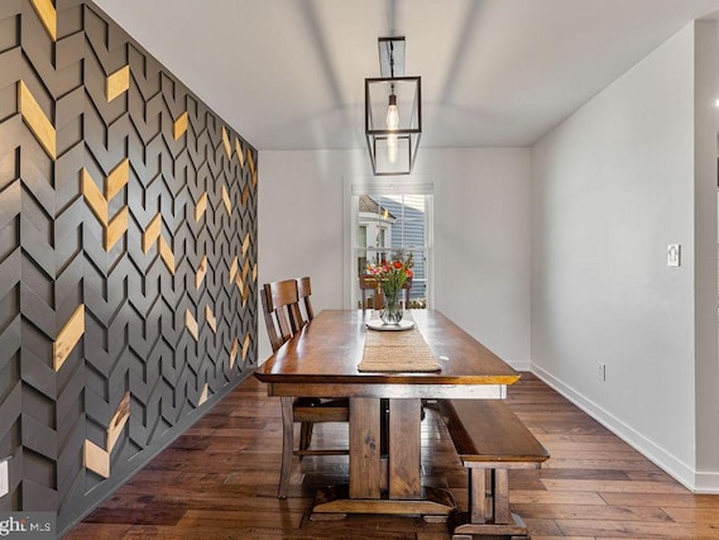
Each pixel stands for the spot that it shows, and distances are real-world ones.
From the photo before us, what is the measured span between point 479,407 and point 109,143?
7.46ft

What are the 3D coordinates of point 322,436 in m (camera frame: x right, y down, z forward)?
(-0.24, 1.11, 2.73)

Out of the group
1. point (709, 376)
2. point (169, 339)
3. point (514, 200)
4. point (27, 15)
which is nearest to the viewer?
point (27, 15)

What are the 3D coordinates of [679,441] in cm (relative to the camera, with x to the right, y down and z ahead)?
(172, 92, 214)

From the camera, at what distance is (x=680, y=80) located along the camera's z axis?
84.7 inches

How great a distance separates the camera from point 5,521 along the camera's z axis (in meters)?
1.53

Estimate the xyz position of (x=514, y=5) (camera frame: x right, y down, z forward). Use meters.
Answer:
(0.77, -1.30, 1.99)

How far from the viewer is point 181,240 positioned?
2817 mm

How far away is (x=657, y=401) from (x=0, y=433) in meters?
3.13

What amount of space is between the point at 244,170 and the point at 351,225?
4.05 feet

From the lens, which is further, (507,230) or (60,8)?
(507,230)

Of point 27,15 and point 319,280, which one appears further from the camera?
point 319,280

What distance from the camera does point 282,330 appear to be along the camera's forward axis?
220 centimetres

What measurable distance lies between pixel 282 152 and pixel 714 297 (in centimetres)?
389

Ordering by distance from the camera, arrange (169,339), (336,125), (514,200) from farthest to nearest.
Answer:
1. (514,200)
2. (336,125)
3. (169,339)

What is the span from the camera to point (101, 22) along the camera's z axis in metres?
2.06

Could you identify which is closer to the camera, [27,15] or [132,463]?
[27,15]

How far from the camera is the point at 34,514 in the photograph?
5.36 feet

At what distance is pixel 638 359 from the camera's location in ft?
8.26

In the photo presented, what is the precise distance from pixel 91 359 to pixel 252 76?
197cm

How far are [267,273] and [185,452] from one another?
7.39 ft

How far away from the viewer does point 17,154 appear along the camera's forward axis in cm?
157

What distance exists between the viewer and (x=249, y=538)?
174cm
